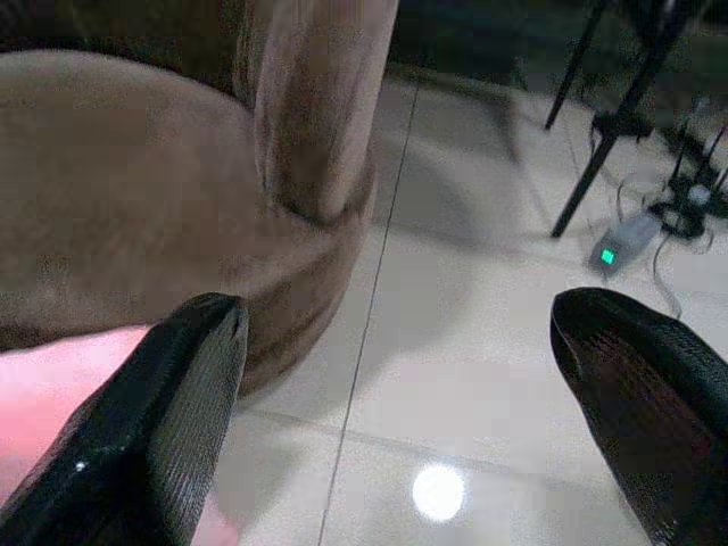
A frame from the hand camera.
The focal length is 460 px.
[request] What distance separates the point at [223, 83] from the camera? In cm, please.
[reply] around 77.8 centimetres
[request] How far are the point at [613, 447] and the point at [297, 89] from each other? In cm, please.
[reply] around 49.1 centimetres
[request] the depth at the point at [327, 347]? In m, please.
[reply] around 0.925 metres
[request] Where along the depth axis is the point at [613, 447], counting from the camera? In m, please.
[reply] around 0.083 metres
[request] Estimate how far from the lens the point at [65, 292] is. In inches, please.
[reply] around 19.0 inches
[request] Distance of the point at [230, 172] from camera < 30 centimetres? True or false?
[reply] false
